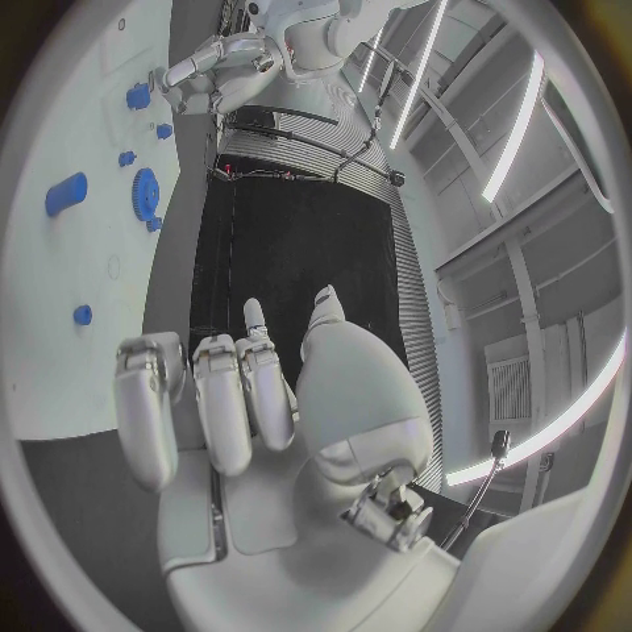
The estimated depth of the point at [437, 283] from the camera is 180 centimeters.
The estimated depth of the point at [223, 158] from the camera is 80 centimeters.
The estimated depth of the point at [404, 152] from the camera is 233 centimeters.
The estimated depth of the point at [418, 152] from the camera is 236 centimeters.
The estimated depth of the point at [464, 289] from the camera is 188 centimeters.
